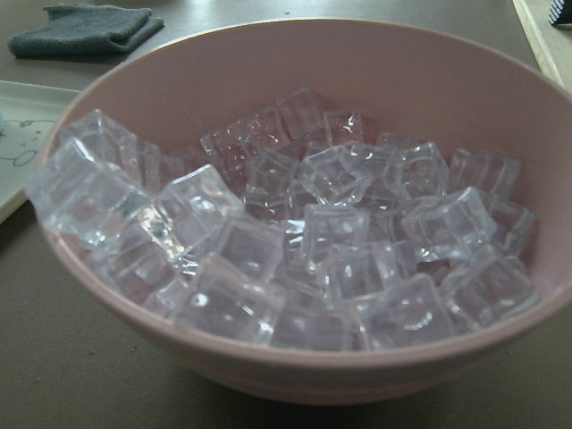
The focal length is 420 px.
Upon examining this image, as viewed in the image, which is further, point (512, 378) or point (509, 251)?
point (512, 378)

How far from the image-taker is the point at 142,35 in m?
0.46

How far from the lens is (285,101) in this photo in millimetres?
236

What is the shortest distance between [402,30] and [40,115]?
0.30 metres

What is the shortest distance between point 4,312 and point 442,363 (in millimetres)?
217

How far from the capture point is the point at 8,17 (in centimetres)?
53.4

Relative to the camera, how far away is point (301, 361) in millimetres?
88

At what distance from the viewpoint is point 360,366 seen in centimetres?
8.8

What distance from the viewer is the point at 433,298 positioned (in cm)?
11.0

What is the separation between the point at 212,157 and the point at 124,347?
10.5 cm

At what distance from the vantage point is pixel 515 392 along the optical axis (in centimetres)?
17.6

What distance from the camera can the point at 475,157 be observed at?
192 millimetres

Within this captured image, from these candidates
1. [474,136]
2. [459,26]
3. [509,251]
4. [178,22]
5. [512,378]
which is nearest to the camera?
[509,251]

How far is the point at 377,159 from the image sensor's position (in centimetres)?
20.3

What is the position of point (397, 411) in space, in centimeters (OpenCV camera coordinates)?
(4.6, 8.1, 17.2)

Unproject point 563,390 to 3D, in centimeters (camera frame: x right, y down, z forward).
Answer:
(11.8, 7.4, 17.6)

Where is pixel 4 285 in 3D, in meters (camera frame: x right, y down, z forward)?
(-0.153, 0.037, 0.225)

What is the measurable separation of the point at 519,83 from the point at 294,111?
0.369 feet

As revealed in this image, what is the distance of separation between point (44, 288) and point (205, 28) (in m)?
0.37

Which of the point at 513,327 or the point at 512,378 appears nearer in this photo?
the point at 513,327

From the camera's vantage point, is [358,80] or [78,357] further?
[358,80]

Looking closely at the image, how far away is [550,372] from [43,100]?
41.1cm

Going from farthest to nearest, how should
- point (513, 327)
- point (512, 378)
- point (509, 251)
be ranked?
point (512, 378)
point (509, 251)
point (513, 327)
